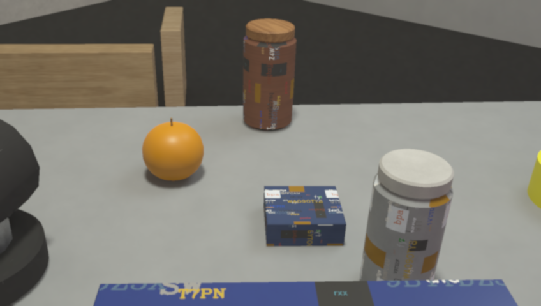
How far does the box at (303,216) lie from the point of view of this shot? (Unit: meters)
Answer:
0.569
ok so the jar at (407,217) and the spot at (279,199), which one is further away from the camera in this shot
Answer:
spot at (279,199)
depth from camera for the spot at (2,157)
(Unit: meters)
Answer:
0.474
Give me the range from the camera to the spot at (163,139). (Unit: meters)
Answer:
0.638
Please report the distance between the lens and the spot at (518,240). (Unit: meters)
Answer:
0.594
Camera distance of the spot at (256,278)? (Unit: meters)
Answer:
0.528
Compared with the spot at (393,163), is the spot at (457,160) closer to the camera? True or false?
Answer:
false
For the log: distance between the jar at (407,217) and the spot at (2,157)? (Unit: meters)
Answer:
0.344
